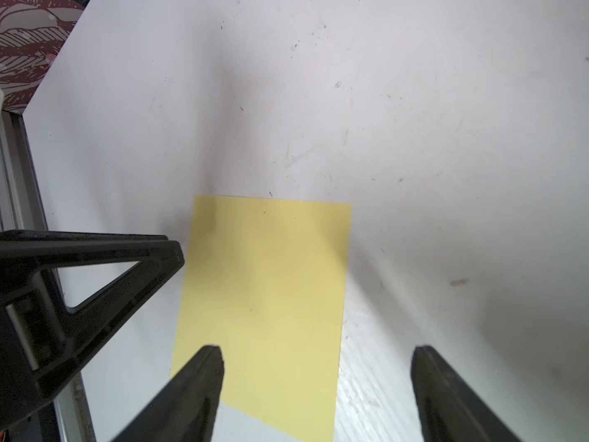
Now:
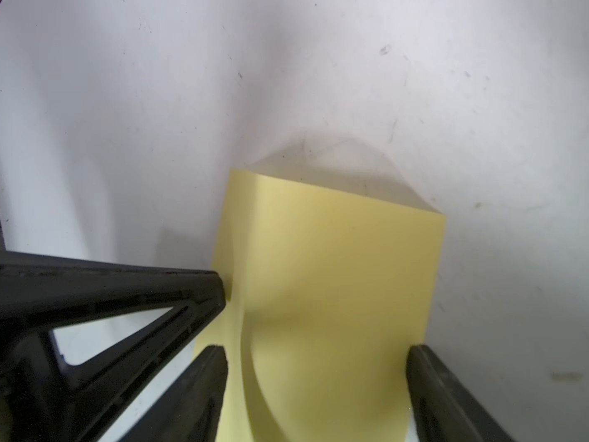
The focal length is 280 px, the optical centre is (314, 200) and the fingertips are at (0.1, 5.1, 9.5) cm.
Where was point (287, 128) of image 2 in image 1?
[274, 142]
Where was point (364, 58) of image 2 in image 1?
[324, 91]
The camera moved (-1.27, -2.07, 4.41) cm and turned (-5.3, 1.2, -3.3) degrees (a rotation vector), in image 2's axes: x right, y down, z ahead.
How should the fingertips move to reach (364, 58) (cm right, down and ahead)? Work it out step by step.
In image 1: (324, 91)
Lens distortion: small
Without the rotation = (324, 91) rotated by (5.3, -1.2, 3.3) degrees = (326, 61)
Parallax in x = 326 - 364 = -38 px
Pixels from centre = 326 - 314 = 12 px
Depth = (focal length * move right - pixels from centre * move ahead) / parallax = (280 * (-1.27) - 12 * 4.41) / (-38) = (-355.6 - 52.92) / (-38) = -408.52 / (-38) = 10.8 cm
Right of the camera: about 1.9 cm
Down from the camera: about -5.1 cm
Offset = (right, down, depth) - fingertips = (1.9, -5.1, 10.8) - (0.1, 5.1, 9.5) = (1.8, -10.2, 1.3) cm
Would closing now pinch that exact spot? no
